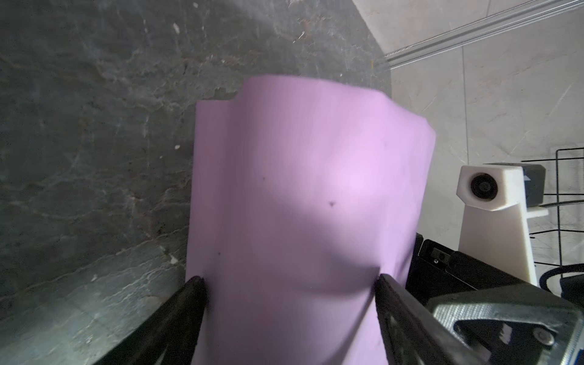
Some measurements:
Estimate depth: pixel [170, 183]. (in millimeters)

131 millimeters.

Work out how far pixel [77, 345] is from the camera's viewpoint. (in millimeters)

97 millimeters.

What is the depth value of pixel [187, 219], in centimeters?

14 centimeters.

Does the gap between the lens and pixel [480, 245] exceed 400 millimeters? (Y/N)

N.

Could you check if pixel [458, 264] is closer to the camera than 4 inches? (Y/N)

N.

